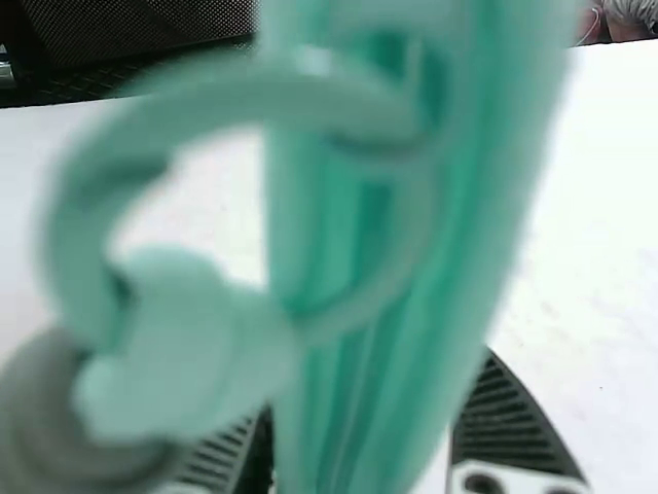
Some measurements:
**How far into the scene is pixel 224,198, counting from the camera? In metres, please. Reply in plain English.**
In this image, the depth of pixel 224,198 is roughly 0.305 m.

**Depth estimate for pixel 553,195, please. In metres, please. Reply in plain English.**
The estimated depth of pixel 553,195 from the camera is 0.303 m.

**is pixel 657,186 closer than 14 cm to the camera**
No

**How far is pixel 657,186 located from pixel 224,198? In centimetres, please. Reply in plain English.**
distance from pixel 657,186 to pixel 224,198 is roughly 28.8 cm

